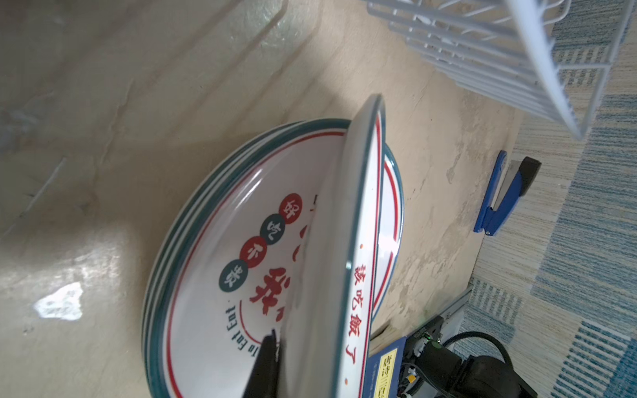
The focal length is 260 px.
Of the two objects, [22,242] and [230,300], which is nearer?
[22,242]

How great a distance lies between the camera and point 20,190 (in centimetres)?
8.6

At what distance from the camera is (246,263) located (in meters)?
0.143

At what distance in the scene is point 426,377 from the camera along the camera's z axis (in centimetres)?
44.4

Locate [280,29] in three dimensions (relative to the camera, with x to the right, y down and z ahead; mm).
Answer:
(-22, -88, 145)

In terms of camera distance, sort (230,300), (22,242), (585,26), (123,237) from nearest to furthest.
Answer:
(22,242)
(123,237)
(230,300)
(585,26)

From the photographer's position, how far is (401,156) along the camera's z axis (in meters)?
0.281

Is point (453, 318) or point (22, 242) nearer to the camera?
point (22, 242)

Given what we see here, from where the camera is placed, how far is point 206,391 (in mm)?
135

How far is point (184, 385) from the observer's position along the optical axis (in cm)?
12.1

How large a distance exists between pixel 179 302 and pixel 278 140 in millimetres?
81

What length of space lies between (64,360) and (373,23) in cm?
26.1

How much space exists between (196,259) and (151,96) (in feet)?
0.228

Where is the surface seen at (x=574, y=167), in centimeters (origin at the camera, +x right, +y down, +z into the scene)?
(51.4, -5.9, 59.9)

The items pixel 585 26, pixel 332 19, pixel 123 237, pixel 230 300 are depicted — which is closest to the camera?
pixel 123 237

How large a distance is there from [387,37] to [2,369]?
0.285m

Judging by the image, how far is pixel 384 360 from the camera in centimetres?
35.0

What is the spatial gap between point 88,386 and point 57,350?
0.027 meters

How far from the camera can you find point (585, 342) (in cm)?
58.8

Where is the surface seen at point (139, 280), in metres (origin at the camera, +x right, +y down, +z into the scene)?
(-0.091, 0.038, 0.124)

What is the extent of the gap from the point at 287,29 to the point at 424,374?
499 millimetres

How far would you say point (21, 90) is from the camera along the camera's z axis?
80 mm

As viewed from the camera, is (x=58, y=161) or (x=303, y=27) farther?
(x=303, y=27)
